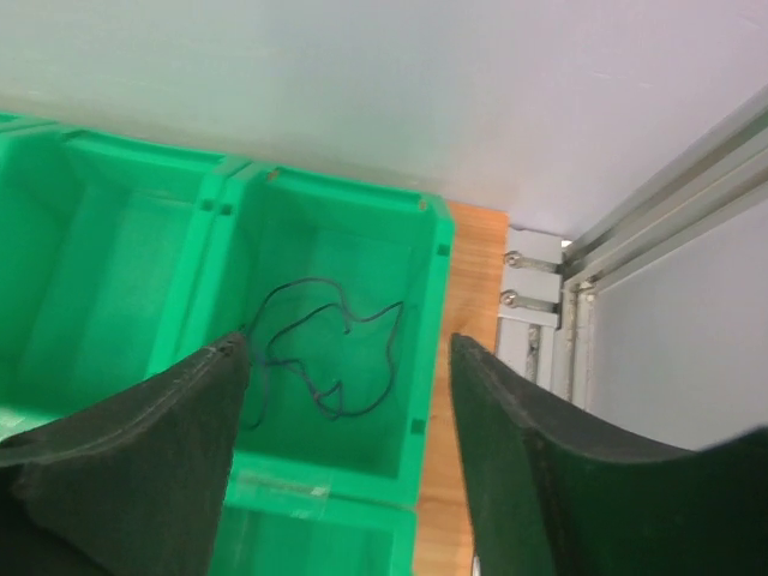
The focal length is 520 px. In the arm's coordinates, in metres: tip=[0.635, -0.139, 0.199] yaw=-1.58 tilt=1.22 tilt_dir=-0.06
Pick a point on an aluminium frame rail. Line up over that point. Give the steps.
Aluminium frame rail: pixel (702, 156)
Where the gripper would land: (323, 411)
Error right in the image: about 0.181 m
Error up in the image: about 0.113 m
Image right, in the arm's axes = (cos(yaw), sin(yaw)) = (cos(-1.58), sin(-1.58)) = (-0.009, -1.000)
Image up, in the arm's axes = (-sin(yaw), cos(yaw)) = (1.000, -0.009)
Move = error right * image right + error up * image up = 0.181 * (-0.009, -1.000) + 0.113 * (1.000, -0.009) = (0.111, -0.182) m
New position = tip + move = (0.635, -0.139) + (0.111, -0.182) = (0.746, -0.321) m
Length of the move = sqrt(0.111^2 + (-0.182)^2) = 0.213 m
Lined up before moving (within 0.02 m)? 0.213 >= 0.02, so no
